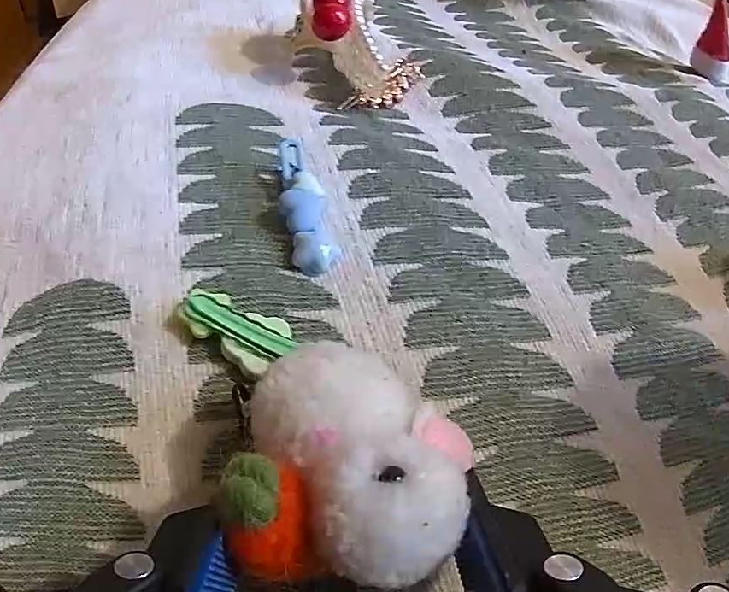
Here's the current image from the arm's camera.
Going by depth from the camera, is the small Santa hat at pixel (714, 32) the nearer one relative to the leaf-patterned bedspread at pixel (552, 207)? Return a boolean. false
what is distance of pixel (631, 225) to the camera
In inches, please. 7.5 in
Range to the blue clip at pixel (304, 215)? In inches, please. 6.7 in
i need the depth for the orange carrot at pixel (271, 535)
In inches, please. 3.3 in
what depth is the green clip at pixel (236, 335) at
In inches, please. 5.4 in
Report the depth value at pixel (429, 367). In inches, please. 5.8 in
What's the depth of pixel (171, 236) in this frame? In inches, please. 6.5 in
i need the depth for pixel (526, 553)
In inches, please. 3.0 in
